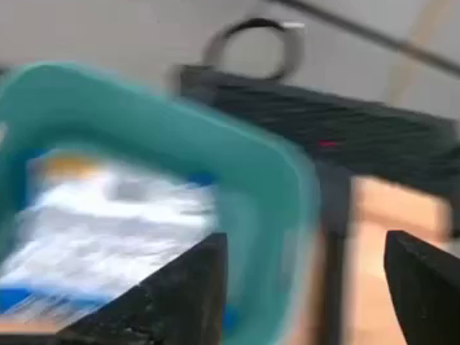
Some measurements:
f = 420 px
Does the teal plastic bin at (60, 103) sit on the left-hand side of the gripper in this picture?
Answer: Yep.
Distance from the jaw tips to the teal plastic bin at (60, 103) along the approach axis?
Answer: 17.6 cm more.
